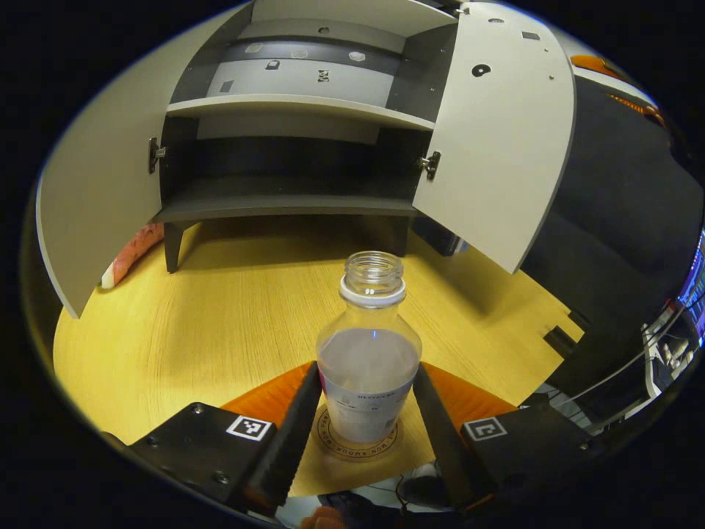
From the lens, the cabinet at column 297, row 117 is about 17 in away.
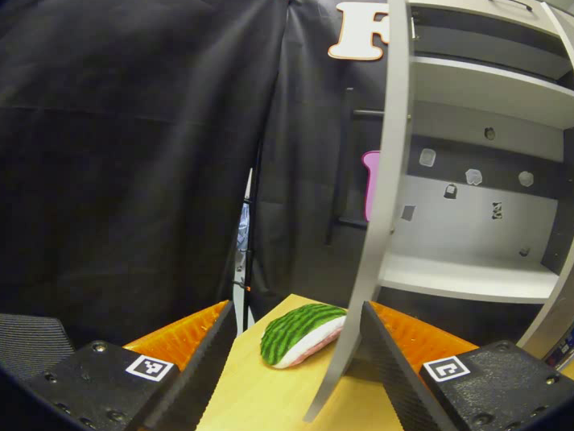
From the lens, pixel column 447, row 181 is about 22 in away.
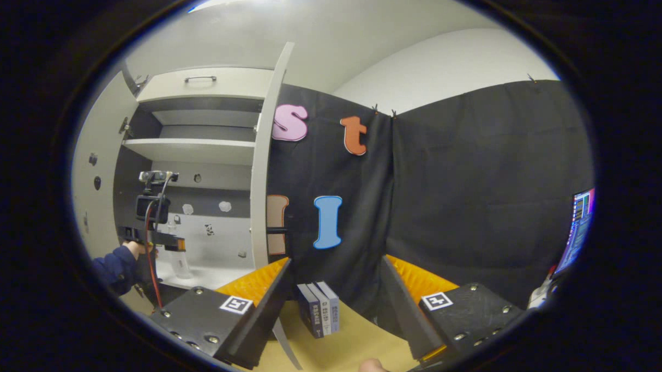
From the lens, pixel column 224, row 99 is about 15 in away.
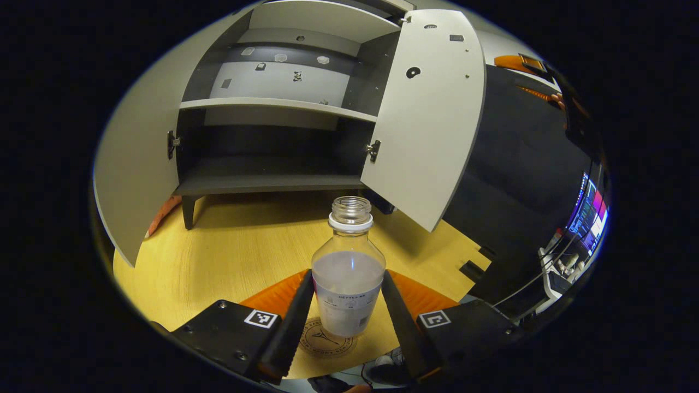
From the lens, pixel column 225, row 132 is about 16 in away.
